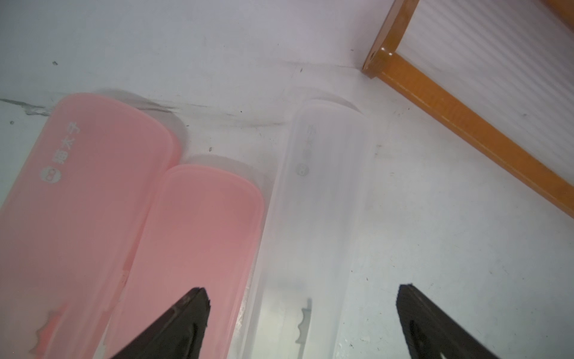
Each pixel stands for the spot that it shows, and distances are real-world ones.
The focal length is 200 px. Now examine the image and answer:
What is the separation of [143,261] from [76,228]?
4.6 cm

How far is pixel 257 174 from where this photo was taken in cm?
16.1

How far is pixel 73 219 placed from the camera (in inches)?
5.13

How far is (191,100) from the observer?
154mm

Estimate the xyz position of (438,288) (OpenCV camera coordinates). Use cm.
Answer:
(13.5, 9.5, 19.0)

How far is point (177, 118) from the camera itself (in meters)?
0.15

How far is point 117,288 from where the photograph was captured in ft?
0.44

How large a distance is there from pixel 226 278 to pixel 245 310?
3.0cm

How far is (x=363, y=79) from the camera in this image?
0.594 feet

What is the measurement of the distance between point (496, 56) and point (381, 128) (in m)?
0.14

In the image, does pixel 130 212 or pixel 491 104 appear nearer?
pixel 130 212

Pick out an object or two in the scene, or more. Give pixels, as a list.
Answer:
- clear case [317,201]

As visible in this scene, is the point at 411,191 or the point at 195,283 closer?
the point at 195,283

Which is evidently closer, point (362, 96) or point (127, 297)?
point (127, 297)

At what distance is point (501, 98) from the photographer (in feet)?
0.66

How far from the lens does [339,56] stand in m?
0.18

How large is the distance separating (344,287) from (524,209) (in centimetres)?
21.1

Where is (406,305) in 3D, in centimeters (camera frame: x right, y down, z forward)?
(5.0, 5.3, 9.0)
